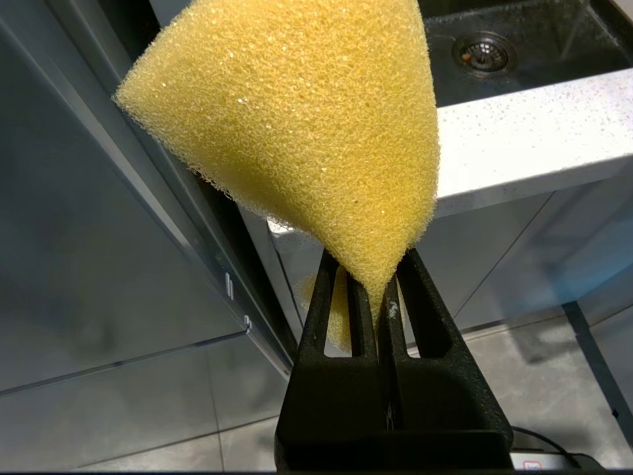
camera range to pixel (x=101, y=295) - 36 cm
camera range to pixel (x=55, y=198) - 25 cm
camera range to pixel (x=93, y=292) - 36 cm
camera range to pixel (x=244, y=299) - 45 cm
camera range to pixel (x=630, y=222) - 61 cm
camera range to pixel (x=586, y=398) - 111 cm
